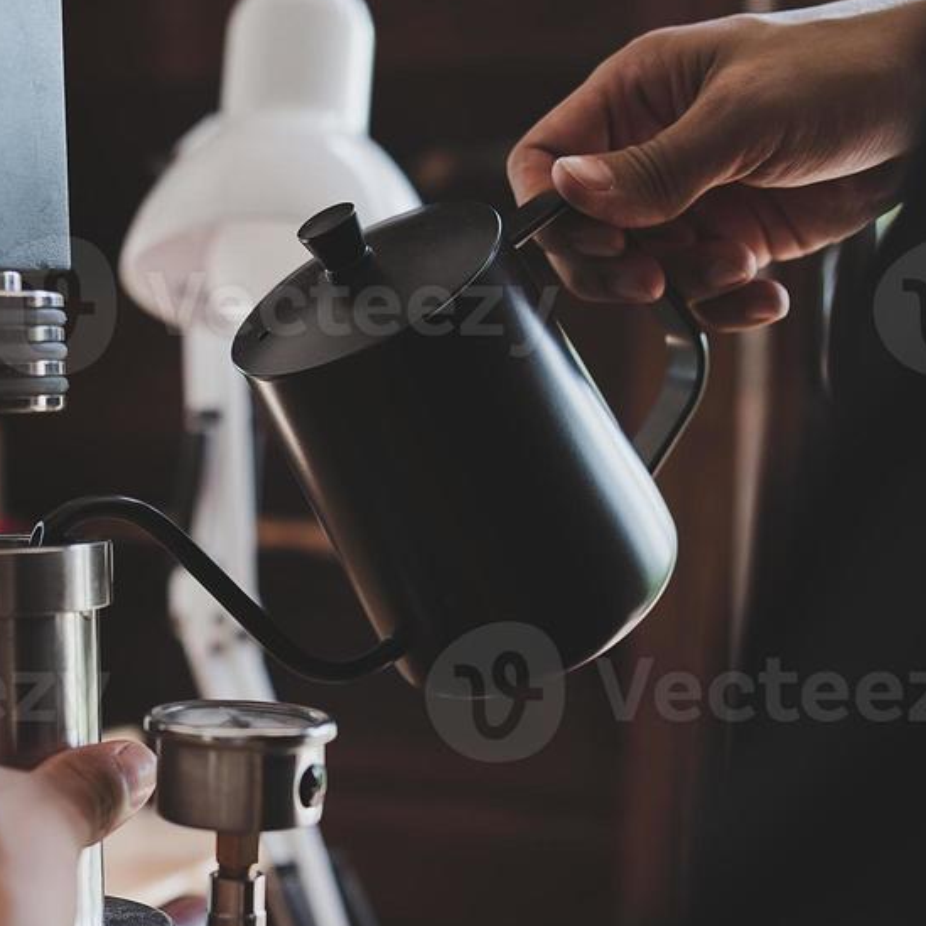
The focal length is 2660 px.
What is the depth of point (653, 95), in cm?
79.8
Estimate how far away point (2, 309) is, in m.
0.66
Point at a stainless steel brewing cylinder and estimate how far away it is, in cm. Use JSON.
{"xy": [4, 662], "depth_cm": 63.5}
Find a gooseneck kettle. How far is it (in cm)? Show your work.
Location: (447, 442)
Edges: (248, 319), (670, 582)
Size in pixels = √((670 − 248)² + (582 − 319)²) = 497 px
Physical size ≈ 12.3 cm
Distance from the camera = focal length × physical size / size in pixels = 2660 × 12.3 / 497 = 65.8 cm
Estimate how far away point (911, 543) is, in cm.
46.9
